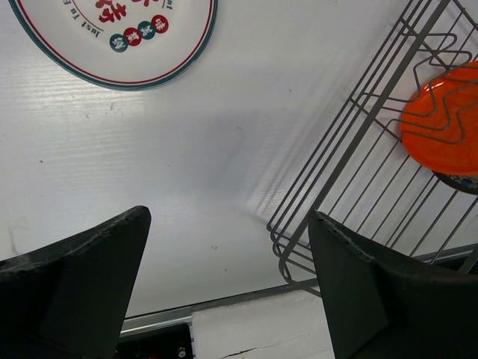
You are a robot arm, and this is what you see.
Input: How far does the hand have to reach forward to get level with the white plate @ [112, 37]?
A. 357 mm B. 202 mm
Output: B.
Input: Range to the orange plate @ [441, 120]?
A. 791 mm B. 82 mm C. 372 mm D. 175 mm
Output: C.
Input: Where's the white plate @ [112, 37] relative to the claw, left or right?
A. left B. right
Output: A.
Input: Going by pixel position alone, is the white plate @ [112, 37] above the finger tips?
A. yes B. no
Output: A.
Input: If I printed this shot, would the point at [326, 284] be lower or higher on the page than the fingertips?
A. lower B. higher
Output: A.
